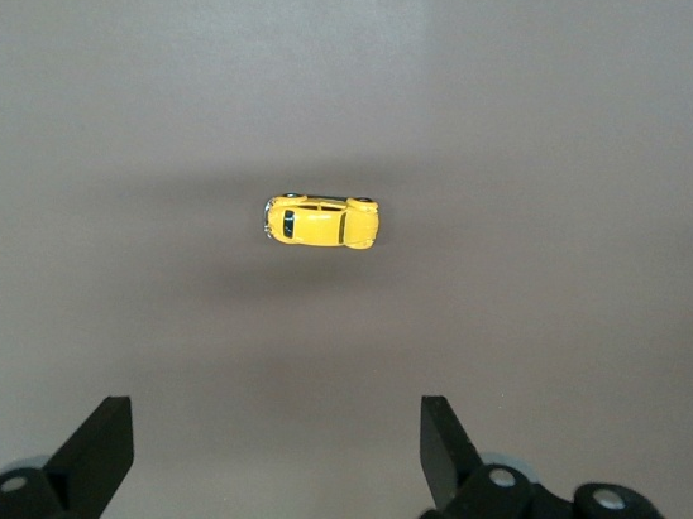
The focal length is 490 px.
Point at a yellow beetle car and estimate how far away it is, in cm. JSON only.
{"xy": [323, 221], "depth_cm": 44.8}
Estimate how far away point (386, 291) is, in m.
0.506
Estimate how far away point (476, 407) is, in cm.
54.6
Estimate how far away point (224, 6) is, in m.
0.430
